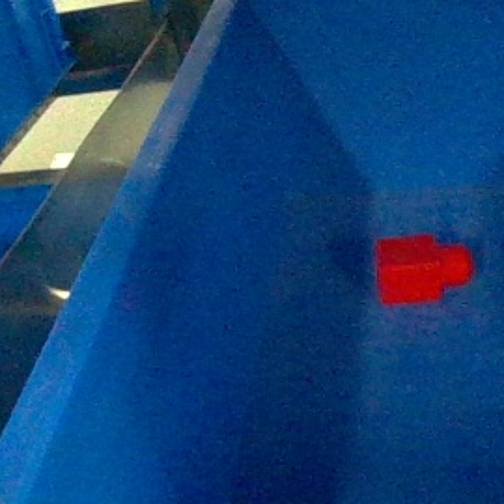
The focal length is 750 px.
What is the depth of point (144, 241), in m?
0.298
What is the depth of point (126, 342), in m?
0.273
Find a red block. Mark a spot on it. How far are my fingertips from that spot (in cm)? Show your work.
Where the fingertips would meet: at (302, 449), depth ≈ 10.1 cm
Red block: at (424, 267), depth ≈ 45.9 cm
Ahead = object depth − fingertip depth = 45.9 − 10.1 = 35.8 cm
Right of the fingertips ≈ 10.7 cm
Down from the fingertips ≈ -3.1 cm
Straight-line distance = √(ahead² + right² + down²) = √(35.8² + 10.7² + (-3.1)²) = 37.5 cm
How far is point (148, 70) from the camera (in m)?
0.826
